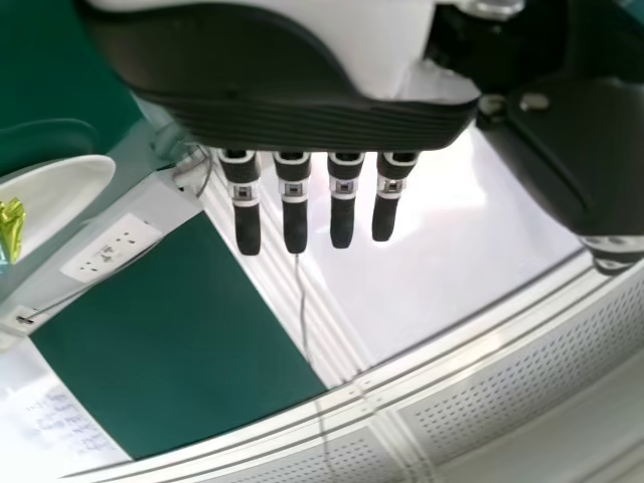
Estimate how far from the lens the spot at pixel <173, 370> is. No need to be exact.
about 73 cm

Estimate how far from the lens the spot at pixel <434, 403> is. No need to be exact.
about 74 cm

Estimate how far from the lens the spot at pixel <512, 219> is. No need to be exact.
about 64 cm

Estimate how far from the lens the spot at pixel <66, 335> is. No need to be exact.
about 70 cm

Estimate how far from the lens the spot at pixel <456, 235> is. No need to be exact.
about 65 cm

